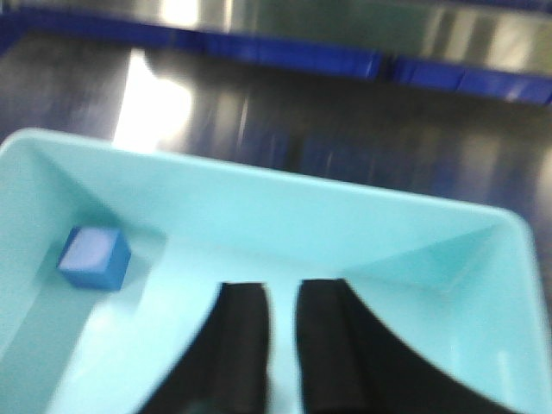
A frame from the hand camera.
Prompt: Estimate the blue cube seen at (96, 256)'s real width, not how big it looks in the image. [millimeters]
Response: 48 millimeters

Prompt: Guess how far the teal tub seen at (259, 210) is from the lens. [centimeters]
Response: 29.2 centimeters

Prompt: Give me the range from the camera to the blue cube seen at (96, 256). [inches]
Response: 12.2 inches

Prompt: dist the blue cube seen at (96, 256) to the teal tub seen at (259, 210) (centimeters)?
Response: 12.4 centimeters

